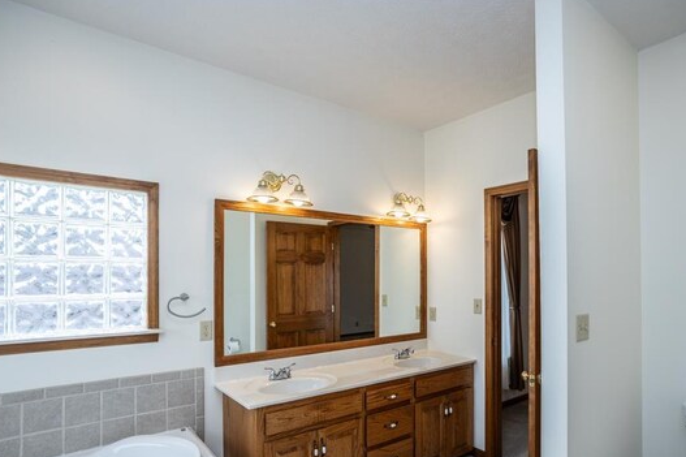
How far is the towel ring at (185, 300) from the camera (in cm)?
230.1
